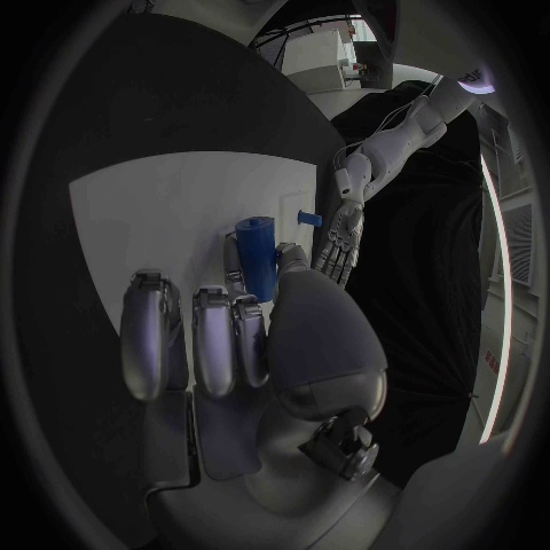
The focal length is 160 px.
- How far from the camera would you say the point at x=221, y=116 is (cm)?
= 12
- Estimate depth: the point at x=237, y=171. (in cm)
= 15
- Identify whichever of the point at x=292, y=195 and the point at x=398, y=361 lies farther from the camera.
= point at x=398, y=361
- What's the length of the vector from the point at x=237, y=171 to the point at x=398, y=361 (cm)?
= 111
